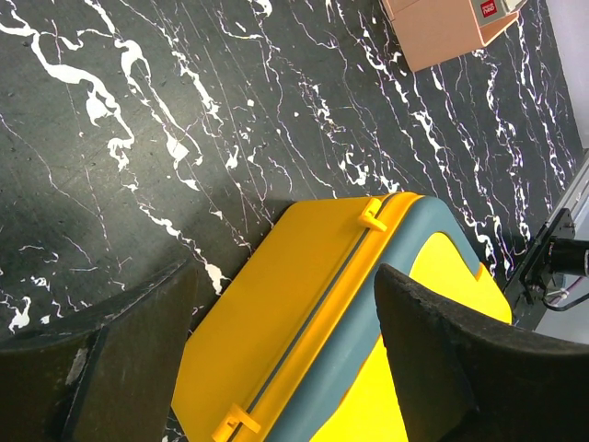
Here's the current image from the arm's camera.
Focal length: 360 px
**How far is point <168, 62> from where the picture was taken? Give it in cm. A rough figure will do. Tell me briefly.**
Somewhere near 28 cm.

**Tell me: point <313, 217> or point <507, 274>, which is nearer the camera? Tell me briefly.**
Point <313, 217> is nearer the lens.

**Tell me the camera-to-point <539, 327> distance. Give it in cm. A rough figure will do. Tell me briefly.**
Close to 64 cm.

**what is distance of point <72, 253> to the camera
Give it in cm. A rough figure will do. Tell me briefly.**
Somewhere near 25 cm.

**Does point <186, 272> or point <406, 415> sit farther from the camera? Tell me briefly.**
My answer is point <186, 272>.

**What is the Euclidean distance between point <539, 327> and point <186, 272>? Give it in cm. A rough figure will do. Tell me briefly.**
Best guess: 73 cm.

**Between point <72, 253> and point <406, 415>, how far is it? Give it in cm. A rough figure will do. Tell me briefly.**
It's about 24 cm.

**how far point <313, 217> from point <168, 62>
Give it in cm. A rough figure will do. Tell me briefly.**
About 17 cm, straight-line.

